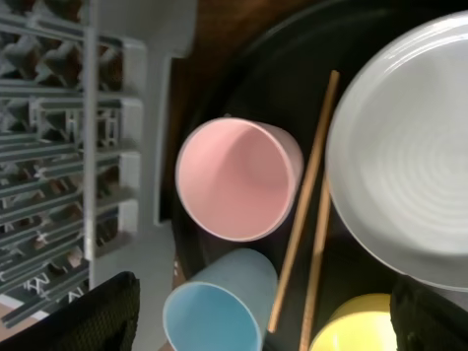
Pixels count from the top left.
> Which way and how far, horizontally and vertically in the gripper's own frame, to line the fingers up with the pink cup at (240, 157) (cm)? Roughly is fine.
In the end effector's frame, pointing the fingers straight at the pink cup at (240, 157) calls for a shift of 2 centimeters to the left and 3 centimeters down.
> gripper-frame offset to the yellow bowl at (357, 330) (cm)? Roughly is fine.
Measured from the fingertips in the gripper's frame, the yellow bowl at (357, 330) lies 8 centimeters to the right, 17 centimeters down and 12 centimeters forward.
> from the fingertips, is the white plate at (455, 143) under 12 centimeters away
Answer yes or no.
no
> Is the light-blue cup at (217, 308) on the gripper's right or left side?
The lateral correction needed for the light-blue cup at (217, 308) is to the left.
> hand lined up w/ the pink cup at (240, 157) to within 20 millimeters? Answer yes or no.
no
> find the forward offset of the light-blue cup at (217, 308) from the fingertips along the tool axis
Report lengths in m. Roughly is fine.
Projected onto the approach axis, the distance from the fingertips to the light-blue cup at (217, 308) comes to 0.12 meters.
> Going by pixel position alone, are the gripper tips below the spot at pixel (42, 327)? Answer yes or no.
No.
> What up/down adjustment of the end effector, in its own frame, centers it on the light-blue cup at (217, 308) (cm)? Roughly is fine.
For the arm to point straight at the light-blue cup at (217, 308), its up/down shift in gripper coordinates is 14 centimeters down.
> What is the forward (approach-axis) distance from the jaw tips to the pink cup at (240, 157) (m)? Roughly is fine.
The gripper's remaining advance to be level with the pink cup at (240, 157) is 0.18 meters.
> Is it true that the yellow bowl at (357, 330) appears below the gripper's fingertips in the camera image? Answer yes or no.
Yes.
